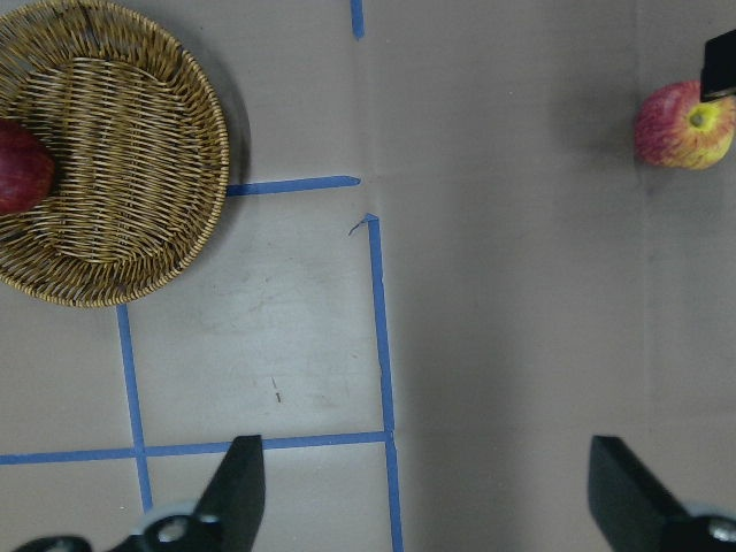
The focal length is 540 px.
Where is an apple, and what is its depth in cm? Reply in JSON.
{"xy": [681, 131], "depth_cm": 41.7}
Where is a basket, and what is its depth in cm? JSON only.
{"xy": [121, 104], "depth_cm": 46.1}
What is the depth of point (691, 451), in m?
0.496
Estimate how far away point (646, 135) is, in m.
0.433
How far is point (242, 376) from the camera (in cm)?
49.6
